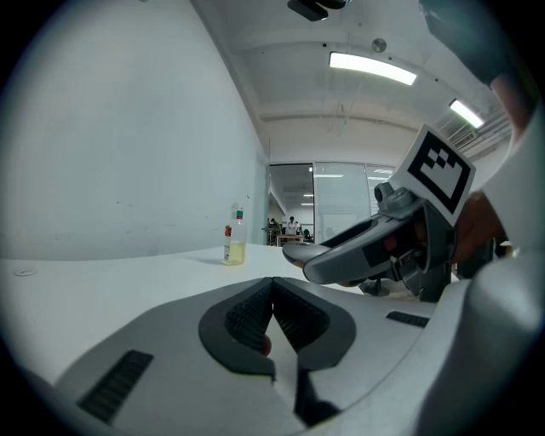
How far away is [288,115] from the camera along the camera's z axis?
86.41 inches

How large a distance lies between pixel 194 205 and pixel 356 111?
3237 mm

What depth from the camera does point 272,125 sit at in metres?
2.405

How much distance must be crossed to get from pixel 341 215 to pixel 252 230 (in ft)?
5.223

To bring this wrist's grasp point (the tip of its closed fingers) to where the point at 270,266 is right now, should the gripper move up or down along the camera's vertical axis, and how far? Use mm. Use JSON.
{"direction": "down", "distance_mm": 109}

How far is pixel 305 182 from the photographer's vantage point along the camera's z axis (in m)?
2.867

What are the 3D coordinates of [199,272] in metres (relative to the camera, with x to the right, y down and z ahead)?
(-0.186, 0.144, 0.291)

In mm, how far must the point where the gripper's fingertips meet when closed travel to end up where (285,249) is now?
36

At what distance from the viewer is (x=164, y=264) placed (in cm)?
29.4

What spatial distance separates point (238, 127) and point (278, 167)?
1.459 m

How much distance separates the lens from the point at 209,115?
0.719m

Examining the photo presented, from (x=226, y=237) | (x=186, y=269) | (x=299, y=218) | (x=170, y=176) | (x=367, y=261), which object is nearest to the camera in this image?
(x=367, y=261)

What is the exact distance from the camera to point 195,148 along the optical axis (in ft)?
2.141

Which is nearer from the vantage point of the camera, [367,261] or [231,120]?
[367,261]

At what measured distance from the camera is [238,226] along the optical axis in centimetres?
39.0

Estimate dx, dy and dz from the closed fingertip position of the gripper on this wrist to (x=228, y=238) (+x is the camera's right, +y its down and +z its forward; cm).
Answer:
(-13.8, 1.3, 26.5)

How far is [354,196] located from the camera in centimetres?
212.5

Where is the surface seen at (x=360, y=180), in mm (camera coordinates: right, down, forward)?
(1685, -671, 2115)

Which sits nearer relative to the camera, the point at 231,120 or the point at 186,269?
the point at 186,269

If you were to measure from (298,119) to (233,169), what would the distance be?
86.53 inches

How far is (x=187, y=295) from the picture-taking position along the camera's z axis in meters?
0.176

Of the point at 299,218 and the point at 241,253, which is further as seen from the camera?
the point at 299,218

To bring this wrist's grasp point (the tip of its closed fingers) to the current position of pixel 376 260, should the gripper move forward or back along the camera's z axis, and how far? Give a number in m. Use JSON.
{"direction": "back", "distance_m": 0.031}

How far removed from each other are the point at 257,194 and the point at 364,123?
9.169ft

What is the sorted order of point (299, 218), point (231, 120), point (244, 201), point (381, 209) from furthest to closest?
point (299, 218), point (244, 201), point (231, 120), point (381, 209)

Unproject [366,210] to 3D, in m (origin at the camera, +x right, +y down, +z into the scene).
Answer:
(1.757, -0.101, 2.071)

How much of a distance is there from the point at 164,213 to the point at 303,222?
274.7 centimetres
